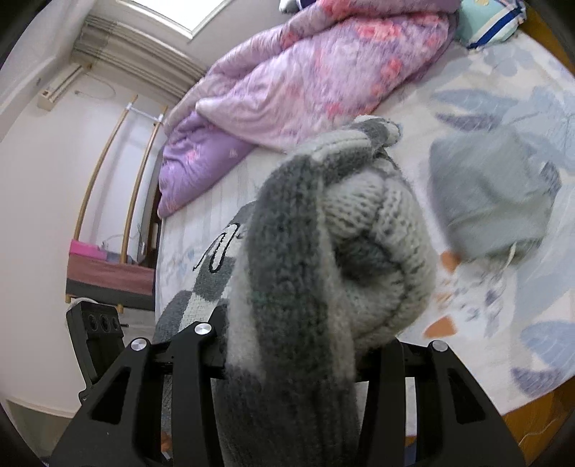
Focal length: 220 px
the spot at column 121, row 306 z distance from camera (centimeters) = 127.2
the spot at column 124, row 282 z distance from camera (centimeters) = 133.1
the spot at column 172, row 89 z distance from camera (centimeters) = 234.3
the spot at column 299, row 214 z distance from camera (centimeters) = 6.1
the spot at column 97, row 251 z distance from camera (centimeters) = 125.8
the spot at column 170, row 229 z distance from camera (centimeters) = 108.3
